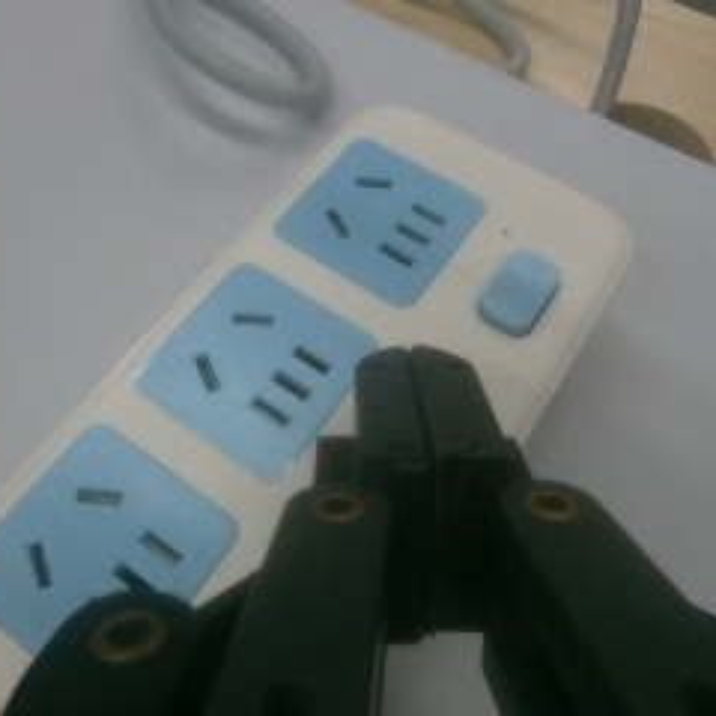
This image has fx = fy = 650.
Input: How broad is the small blue switch located at (x=517, y=296)?
Output: 1.1 centimetres
Input: Work out how far the small blue switch located at (x=517, y=296) is from the power strip located at (x=419, y=246).
Output: 2.3 centimetres
Input: I want to know how far the power strip located at (x=419, y=246) is from the camera.
Output: 13.4 centimetres
Input: From the camera, how far is the small blue switch located at (x=517, y=296)?
Output: 12.8 centimetres
